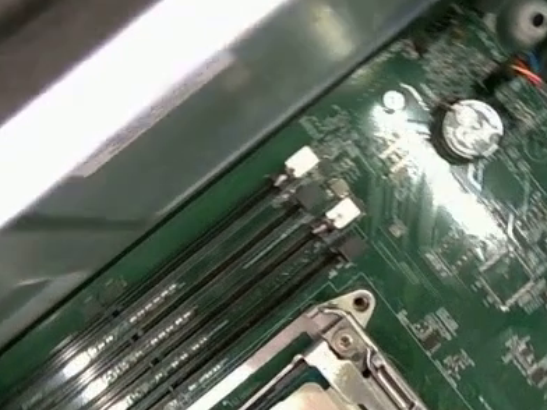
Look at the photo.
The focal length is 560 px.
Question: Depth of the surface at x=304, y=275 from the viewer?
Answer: about 183 millimeters

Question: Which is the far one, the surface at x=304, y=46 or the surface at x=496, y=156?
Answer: the surface at x=496, y=156

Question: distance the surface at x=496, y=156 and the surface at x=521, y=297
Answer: about 50 millimeters

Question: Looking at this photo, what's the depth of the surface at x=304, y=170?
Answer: about 170 millimeters

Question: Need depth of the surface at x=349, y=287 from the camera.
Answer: about 187 millimeters

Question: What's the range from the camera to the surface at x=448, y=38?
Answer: about 193 millimeters

